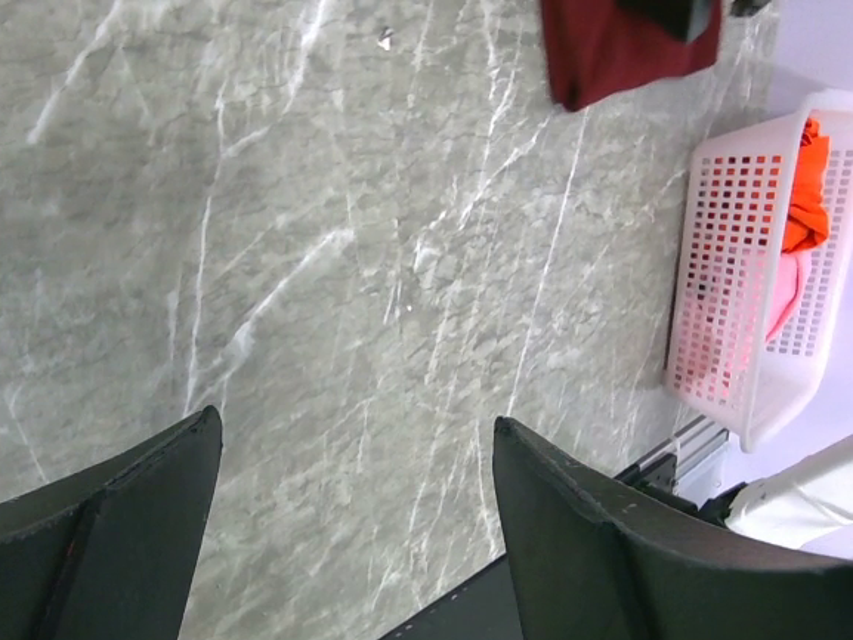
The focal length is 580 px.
Q: The maroon cloth at pixel <608, 50>, left of the hand or right of it? Tell me briefly.
A: I'm going with right.
Q: Along the tool's pointing axis, how far past the tip is the maroon cloth at pixel <608, 50>? Tell me briefly.
A: The maroon cloth at pixel <608, 50> is 15.1 inches ahead.
